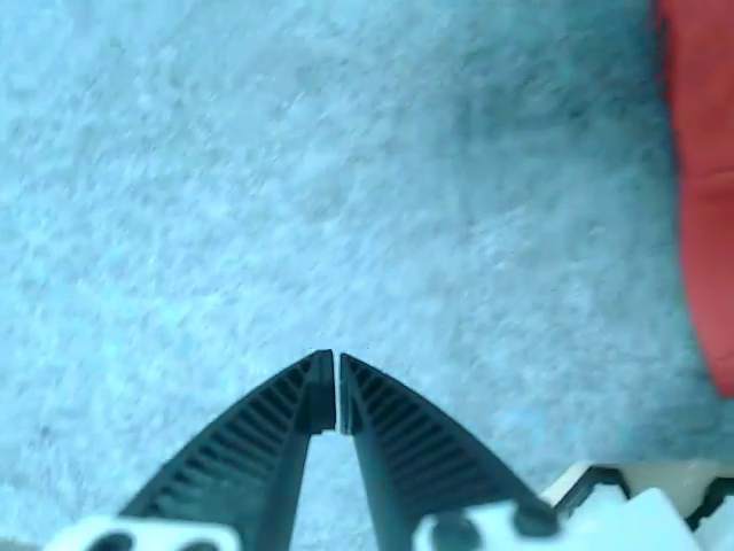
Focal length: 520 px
Work out how far pixel (x=141, y=180) is from pixel (x=712, y=245). Answer in cm. Format: JSON
=> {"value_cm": 24.3}
Of pixel (x=473, y=424) and pixel (x=712, y=245), which is a longer way from the camera? Format: JSON
=> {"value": "pixel (x=473, y=424)"}
Could you figure out which of pixel (x=622, y=132) and pixel (x=205, y=198) is farther away? Format: JSON
=> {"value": "pixel (x=205, y=198)"}
In this picture, how far from the camera is pixel (x=141, y=180)? Answer in cm. Format: JSON
=> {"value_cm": 23.5}
I want to know how far pixel (x=109, y=366) is from the camera. Answer in cm. Format: JSON
=> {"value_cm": 26.2}
How far off is pixel (x=294, y=98) from whoever took this picture? Answer in cm. Format: JSON
=> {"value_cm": 21.6}
What is the direct line distance between pixel (x=205, y=198) and pixel (x=622, y=132)? Answer in cm. Format: JSON
=> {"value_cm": 17.5}
